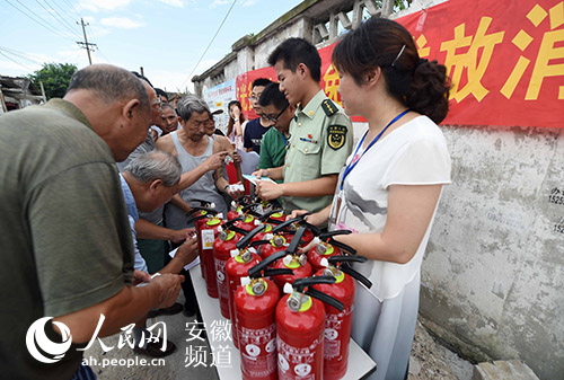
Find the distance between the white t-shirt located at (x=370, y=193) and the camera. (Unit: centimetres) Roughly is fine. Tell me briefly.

In this image, the depth of the white t-shirt located at (x=370, y=193) is roughly 97 cm.

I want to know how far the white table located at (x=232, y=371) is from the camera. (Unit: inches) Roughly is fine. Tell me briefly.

From the lens, the white table located at (x=232, y=371) is about 35 in away.

